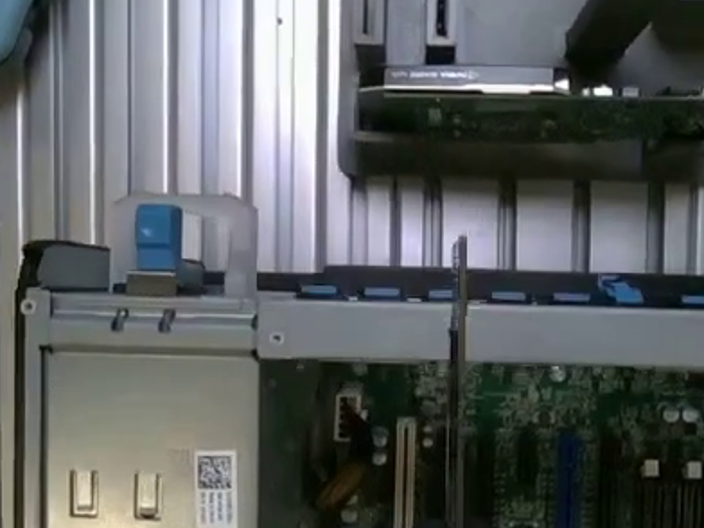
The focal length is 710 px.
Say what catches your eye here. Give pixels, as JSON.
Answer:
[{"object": "ram", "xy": [458, 390]}]

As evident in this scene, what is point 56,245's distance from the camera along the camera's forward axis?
22.9 centimetres

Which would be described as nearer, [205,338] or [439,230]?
[205,338]

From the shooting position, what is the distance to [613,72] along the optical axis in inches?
14.42

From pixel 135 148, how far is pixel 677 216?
11.53 inches

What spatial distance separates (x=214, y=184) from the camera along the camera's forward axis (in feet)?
1.28

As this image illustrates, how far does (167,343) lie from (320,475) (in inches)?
6.29

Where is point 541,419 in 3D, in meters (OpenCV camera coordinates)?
(0.096, 0.079, 0.349)

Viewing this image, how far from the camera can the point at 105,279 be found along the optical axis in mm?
259

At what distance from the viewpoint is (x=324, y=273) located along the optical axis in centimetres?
36.7

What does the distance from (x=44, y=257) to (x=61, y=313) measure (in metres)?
0.02

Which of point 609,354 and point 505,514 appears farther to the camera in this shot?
point 505,514

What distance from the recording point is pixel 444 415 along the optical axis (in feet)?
1.16

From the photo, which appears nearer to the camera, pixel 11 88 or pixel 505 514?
pixel 505 514

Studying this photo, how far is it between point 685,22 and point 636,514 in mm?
250

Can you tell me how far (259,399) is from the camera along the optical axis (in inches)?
8.41

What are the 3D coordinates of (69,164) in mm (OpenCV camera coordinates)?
(-151, -53, 395)

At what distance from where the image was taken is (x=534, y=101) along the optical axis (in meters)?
0.30
